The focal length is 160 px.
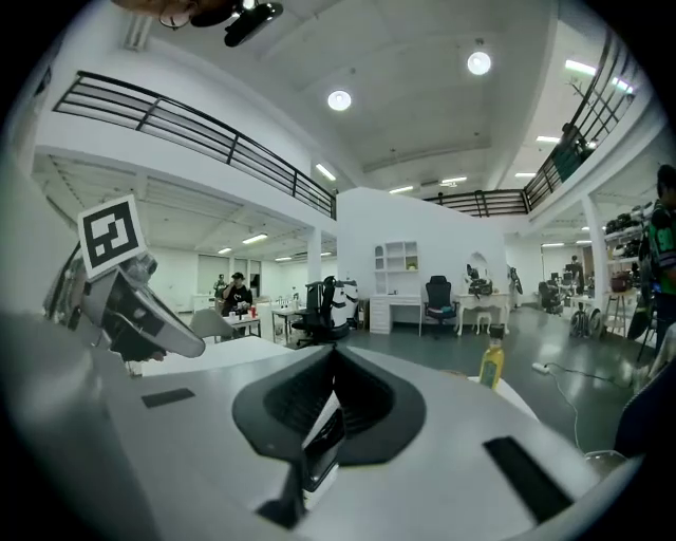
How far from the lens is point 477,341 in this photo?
1.97m

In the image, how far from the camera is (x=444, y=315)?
248.6cm

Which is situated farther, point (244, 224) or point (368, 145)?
point (368, 145)

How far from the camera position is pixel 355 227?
393.6 cm

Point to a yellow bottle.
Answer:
(492, 364)

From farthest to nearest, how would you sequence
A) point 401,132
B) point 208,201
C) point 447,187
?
point 447,187
point 401,132
point 208,201

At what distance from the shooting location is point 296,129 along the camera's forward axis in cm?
334.2

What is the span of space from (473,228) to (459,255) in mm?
649

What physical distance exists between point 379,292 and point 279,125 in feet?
15.99

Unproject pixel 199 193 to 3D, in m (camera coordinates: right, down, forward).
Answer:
(-2.541, -1.348, 2.178)

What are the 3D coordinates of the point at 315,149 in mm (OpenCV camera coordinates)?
(-703, -3531, 4069)

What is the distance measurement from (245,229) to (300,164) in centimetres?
228.3

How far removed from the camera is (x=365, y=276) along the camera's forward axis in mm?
3692

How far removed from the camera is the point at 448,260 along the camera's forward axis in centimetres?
289.4

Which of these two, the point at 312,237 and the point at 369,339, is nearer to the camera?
the point at 369,339

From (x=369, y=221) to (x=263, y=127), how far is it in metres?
3.41

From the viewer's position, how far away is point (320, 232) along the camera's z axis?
12.505 feet

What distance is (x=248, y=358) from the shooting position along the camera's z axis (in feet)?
1.88
